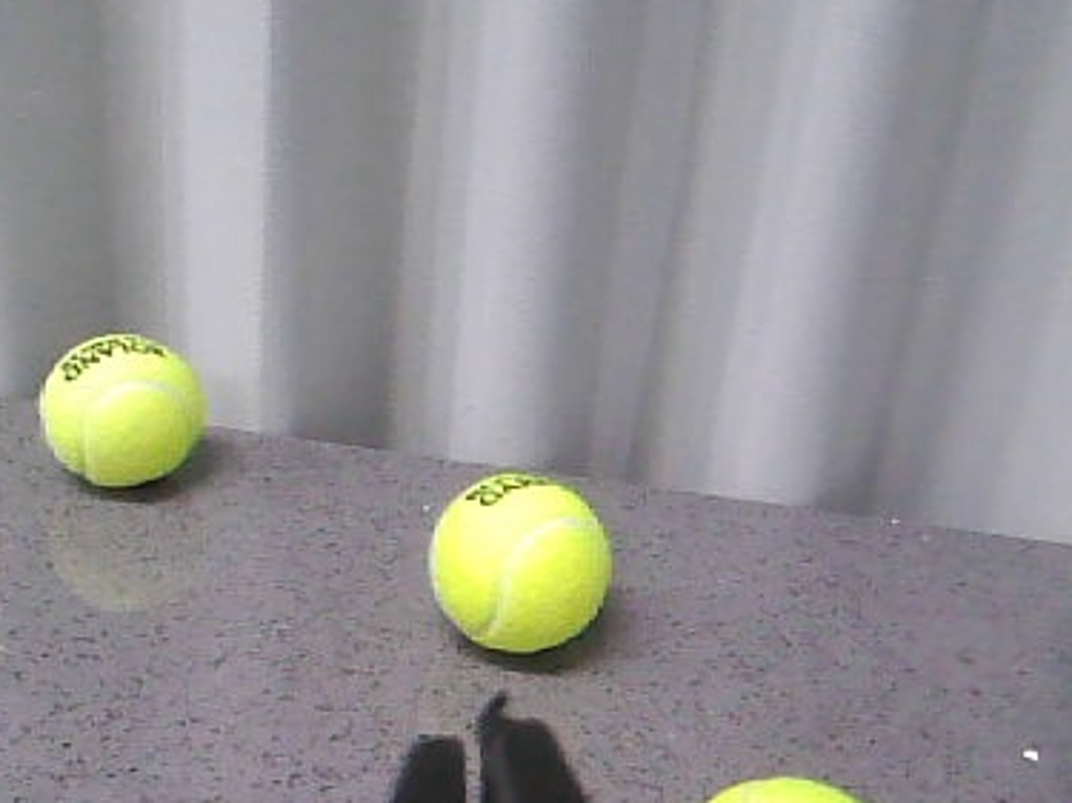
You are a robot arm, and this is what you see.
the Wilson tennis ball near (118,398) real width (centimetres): 6.8
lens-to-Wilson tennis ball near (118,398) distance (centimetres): 58.9
